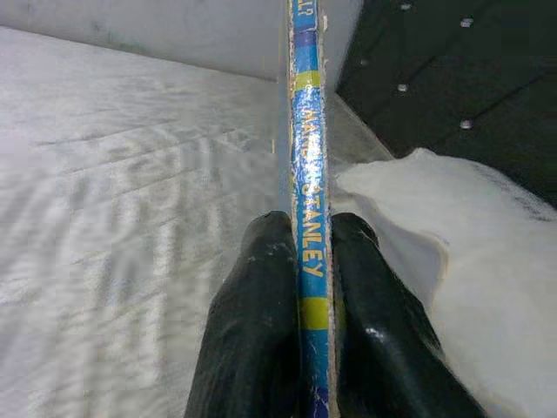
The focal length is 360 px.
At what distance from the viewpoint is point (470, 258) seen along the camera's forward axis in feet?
1.333

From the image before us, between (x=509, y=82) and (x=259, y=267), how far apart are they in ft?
2.508

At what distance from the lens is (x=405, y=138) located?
922mm

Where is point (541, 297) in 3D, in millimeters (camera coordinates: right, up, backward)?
(262, -91, -355)

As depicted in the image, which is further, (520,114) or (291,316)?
(520,114)

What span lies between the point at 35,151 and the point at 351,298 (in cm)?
69.6

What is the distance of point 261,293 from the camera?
0.062 m

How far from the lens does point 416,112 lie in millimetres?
890

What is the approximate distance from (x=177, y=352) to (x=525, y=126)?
66.1 cm

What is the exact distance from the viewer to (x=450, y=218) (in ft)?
1.510

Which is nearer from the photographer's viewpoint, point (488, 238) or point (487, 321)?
point (487, 321)

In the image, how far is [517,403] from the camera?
0.995 ft

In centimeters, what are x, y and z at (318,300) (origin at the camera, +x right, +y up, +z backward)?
(0.7, -1.8, -6.9)

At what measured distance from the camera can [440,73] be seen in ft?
2.684

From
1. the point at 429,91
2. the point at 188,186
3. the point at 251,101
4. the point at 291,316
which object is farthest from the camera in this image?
the point at 251,101

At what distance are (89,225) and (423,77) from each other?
80.7 cm

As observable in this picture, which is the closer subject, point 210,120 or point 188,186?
point 188,186

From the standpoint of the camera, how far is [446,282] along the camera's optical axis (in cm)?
39.6

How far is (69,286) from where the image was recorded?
0.402 metres

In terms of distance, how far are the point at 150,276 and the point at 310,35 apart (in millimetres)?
408

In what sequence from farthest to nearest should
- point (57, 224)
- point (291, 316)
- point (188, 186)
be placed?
point (188, 186) → point (57, 224) → point (291, 316)

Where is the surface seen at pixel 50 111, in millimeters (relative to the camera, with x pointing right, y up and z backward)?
(-471, 194, -716)

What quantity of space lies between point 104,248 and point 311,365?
18.14 inches
